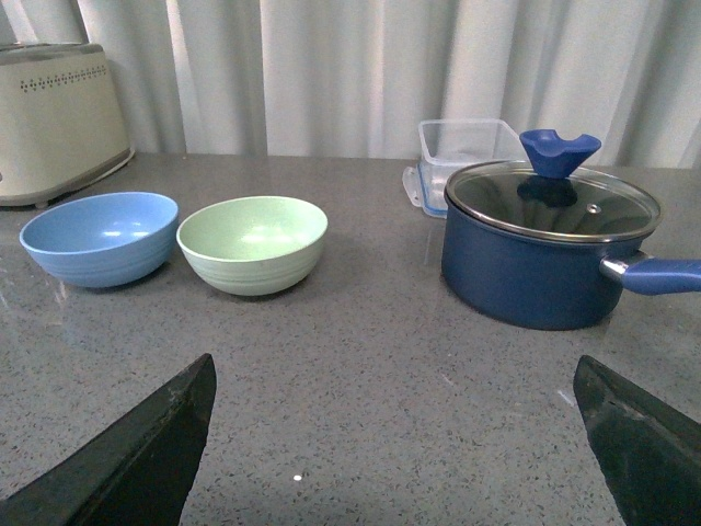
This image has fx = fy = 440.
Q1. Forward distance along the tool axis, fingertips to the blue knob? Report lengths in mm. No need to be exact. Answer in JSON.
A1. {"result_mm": 257}

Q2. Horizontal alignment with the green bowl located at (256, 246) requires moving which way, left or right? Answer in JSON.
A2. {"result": "left"}

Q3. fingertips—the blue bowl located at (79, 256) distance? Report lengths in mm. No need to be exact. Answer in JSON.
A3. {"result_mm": 338}

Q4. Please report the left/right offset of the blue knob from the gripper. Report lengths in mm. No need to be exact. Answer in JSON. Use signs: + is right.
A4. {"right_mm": 149}

